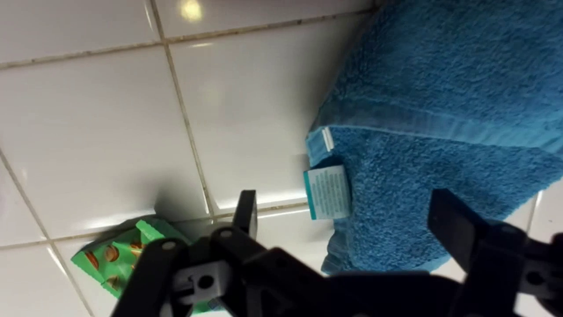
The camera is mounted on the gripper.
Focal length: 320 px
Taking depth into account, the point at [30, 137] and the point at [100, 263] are 3.4 inches apart.
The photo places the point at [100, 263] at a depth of 8.2 inches.
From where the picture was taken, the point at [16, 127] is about 7.2 inches away.
